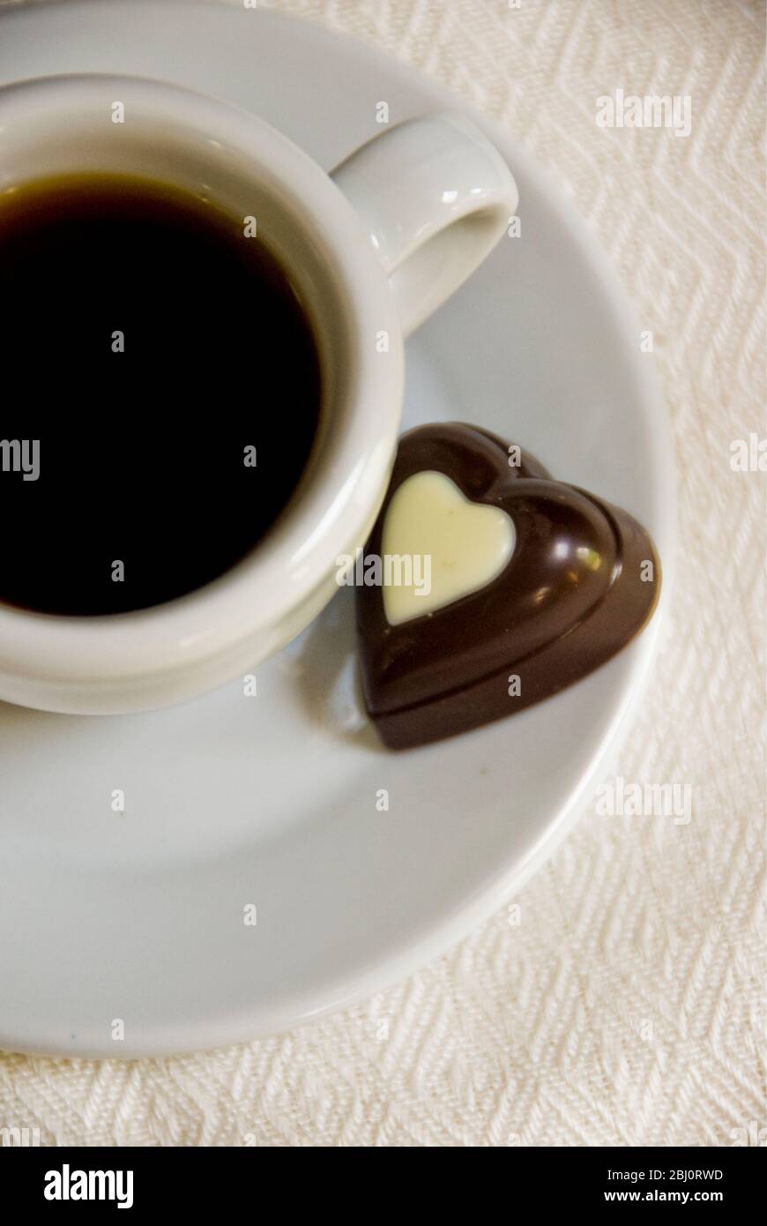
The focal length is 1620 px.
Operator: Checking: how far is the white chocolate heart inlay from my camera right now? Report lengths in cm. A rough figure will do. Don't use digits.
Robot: eighteen centimetres
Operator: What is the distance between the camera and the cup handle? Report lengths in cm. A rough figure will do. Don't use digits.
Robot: seventeen centimetres
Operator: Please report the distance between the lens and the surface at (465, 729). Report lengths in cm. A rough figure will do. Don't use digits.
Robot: eighteen centimetres
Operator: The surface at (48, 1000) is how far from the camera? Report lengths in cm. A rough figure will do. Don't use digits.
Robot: seventeen centimetres
